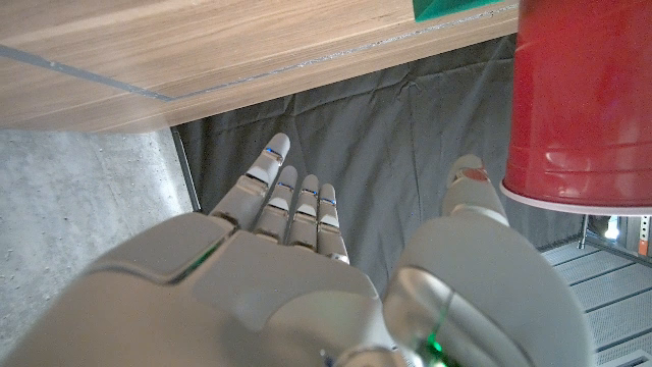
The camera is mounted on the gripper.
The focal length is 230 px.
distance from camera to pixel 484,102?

~0.816 m

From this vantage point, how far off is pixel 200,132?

~0.708 m

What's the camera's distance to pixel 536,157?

~0.135 m

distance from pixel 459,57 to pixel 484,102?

~0.176 m

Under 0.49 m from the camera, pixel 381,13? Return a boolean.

true

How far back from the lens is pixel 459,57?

~0.769 m

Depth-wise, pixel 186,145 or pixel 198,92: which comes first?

pixel 198,92

